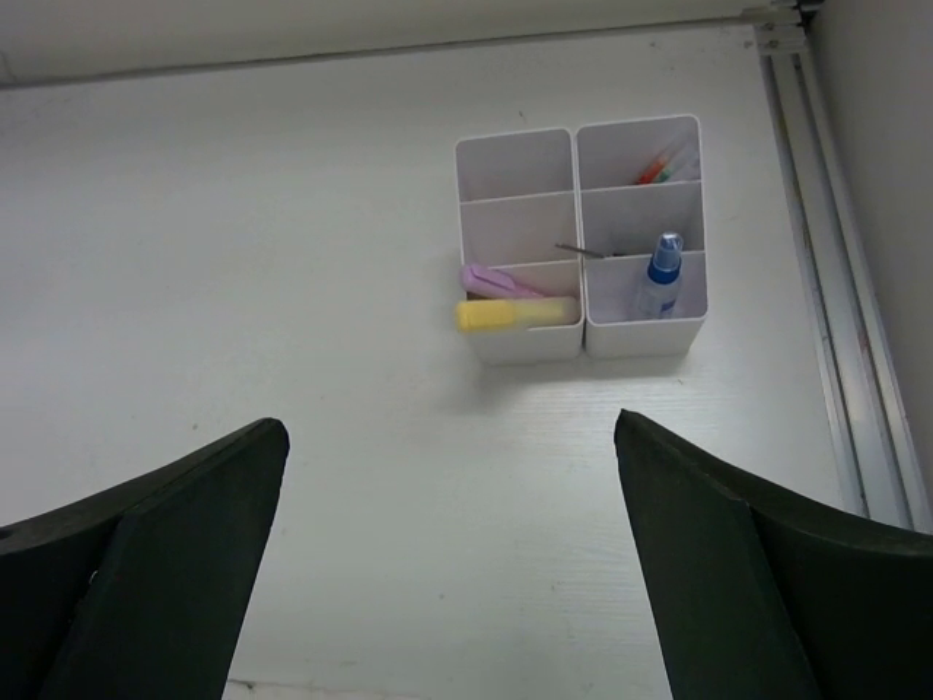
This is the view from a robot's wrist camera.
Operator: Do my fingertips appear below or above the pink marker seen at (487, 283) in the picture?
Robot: below
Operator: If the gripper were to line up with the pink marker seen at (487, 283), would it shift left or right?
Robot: right
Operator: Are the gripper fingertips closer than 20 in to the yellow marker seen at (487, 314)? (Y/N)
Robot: Y
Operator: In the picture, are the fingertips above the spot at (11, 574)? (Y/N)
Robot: Y
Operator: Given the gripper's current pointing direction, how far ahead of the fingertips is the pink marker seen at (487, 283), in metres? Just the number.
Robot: 0.250
